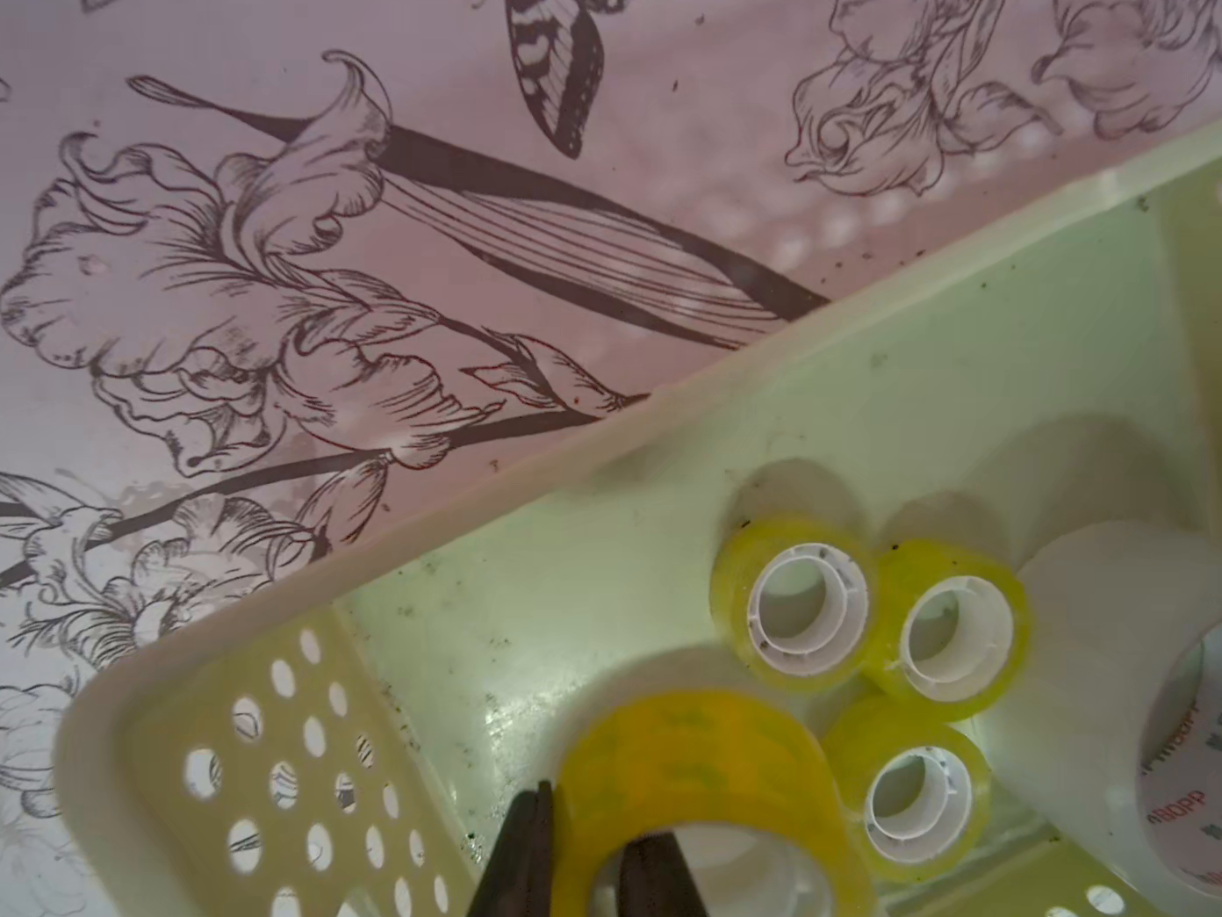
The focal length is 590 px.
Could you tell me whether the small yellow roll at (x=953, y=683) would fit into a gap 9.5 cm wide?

yes

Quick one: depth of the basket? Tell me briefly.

From the lens, the basket is about 18.3 cm away.

